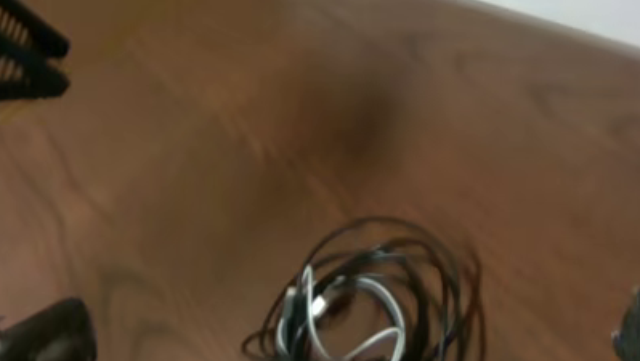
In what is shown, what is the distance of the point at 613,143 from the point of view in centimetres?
48.0

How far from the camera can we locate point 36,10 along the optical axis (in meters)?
0.882

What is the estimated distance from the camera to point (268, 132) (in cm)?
66.3

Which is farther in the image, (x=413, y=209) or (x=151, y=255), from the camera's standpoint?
(x=151, y=255)

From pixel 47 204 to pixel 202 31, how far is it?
36.7 cm

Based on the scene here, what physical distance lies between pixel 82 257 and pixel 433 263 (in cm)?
41.9

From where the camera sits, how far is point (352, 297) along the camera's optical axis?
479 mm

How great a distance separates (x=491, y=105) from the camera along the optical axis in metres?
0.561

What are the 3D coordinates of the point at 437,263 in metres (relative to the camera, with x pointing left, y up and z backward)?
(-0.106, -0.075, -0.468)

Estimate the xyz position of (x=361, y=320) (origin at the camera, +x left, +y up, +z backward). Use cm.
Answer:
(-3.7, -12.2, -46.2)

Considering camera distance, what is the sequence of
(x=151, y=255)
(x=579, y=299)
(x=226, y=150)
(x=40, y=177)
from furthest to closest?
(x=40, y=177), (x=226, y=150), (x=151, y=255), (x=579, y=299)

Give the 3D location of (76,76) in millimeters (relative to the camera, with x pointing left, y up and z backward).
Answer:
(430, 186, -936)

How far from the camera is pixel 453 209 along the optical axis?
1.633ft

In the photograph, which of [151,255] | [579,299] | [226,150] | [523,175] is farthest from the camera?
[226,150]

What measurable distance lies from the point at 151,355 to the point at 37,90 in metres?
0.294

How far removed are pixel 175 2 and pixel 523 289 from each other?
838mm

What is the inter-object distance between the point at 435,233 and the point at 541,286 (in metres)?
0.105

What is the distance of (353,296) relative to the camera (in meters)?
0.479

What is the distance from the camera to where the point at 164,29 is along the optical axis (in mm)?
935

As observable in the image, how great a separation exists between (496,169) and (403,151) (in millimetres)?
103

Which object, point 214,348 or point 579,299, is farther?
point 214,348

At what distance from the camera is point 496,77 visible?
23.02 inches

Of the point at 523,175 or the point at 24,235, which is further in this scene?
the point at 24,235
